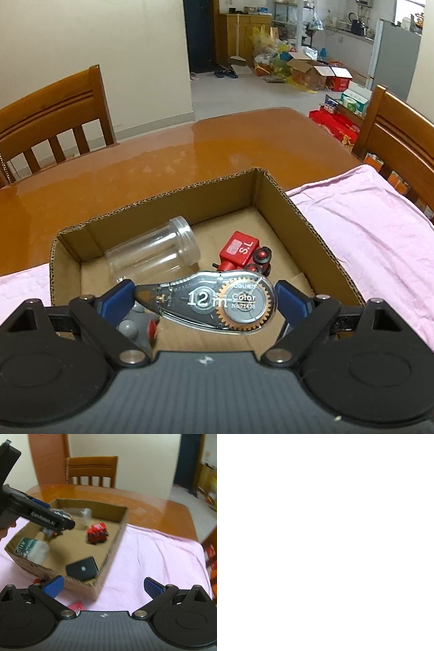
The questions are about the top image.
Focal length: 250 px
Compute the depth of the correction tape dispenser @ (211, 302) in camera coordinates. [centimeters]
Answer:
Approx. 13.2 centimeters.
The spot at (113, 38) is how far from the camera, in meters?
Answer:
Approx. 1.295 meters.
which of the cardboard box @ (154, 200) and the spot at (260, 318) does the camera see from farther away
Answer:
The cardboard box @ (154, 200).
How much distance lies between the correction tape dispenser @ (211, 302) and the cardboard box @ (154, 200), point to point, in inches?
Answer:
Approx. 6.2 inches.
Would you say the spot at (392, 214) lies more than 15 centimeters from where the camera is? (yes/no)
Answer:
Yes.
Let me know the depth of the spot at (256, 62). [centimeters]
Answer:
Approx. 306.1 centimeters.
